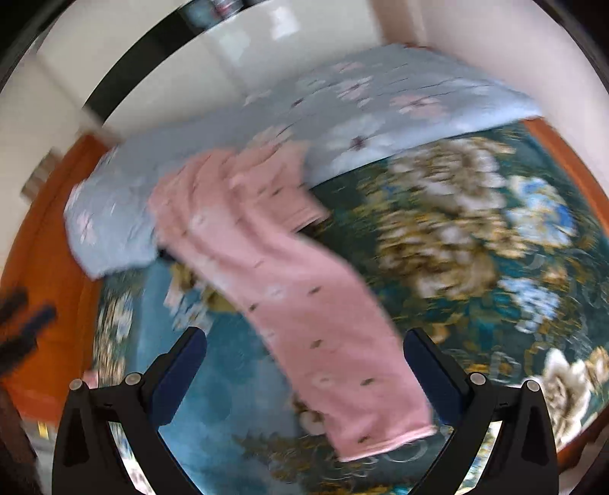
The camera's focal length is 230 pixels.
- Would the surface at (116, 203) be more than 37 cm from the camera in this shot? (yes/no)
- Yes
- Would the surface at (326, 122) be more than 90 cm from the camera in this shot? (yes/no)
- No
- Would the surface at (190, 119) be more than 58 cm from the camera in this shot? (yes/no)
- Yes
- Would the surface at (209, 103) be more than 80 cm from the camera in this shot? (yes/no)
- Yes
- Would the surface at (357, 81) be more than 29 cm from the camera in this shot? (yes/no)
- Yes
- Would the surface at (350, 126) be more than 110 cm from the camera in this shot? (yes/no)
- No
